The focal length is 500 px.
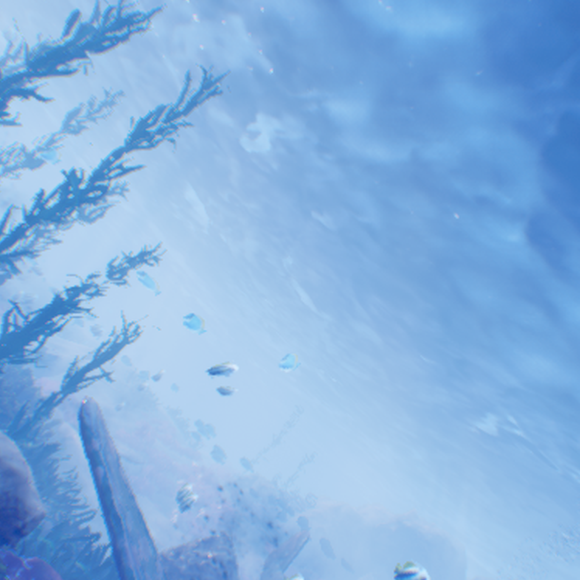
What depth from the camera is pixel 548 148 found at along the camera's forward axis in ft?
34.5

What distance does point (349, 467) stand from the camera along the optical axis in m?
64.9

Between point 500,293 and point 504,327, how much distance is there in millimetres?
1699

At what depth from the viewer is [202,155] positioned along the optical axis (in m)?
26.2

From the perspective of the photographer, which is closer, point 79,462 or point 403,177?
point 403,177

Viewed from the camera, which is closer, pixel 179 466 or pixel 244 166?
pixel 244 166

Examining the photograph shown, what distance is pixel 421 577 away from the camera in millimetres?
7839

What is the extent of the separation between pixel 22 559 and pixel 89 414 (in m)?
2.27

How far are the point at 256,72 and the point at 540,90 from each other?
10.1 m

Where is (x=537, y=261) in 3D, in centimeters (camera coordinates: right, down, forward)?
(676, -76, 1297)

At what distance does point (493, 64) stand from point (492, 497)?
90.2 ft

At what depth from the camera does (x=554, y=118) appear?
995cm

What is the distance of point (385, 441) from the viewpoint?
131 feet

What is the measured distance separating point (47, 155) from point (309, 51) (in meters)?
7.46

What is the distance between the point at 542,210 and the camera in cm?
1172

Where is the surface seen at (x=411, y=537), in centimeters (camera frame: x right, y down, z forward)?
(712, 1438, 2732)

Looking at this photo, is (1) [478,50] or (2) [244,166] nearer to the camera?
(1) [478,50]

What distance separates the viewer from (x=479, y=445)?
25.1 m

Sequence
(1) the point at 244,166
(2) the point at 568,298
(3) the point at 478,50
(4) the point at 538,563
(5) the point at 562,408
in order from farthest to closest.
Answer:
1. (4) the point at 538,563
2. (1) the point at 244,166
3. (5) the point at 562,408
4. (2) the point at 568,298
5. (3) the point at 478,50

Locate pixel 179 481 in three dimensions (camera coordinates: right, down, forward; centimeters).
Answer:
(-562, 998, 2574)

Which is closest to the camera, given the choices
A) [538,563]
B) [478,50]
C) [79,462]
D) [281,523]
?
[478,50]

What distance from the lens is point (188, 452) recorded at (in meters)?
30.5

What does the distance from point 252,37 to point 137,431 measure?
19220mm
